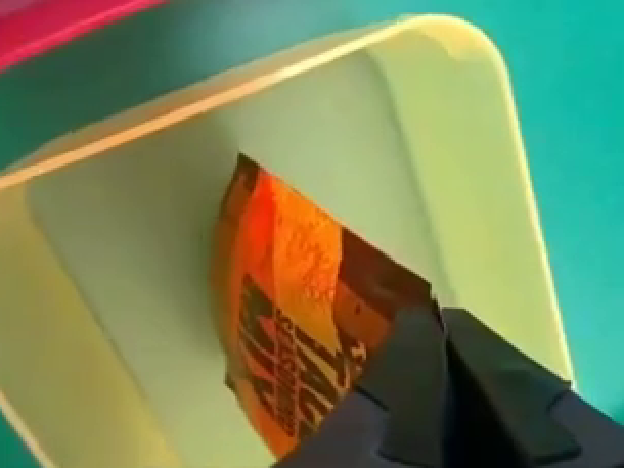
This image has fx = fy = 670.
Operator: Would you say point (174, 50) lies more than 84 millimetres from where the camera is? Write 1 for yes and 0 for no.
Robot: 1
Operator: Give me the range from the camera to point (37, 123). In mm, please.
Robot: 194 millimetres
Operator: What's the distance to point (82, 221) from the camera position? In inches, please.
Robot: 7.9 inches
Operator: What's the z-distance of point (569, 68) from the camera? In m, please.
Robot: 0.230 metres
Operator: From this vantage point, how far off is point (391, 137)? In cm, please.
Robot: 22.0 centimetres
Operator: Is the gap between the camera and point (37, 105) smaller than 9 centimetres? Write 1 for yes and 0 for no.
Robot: 0
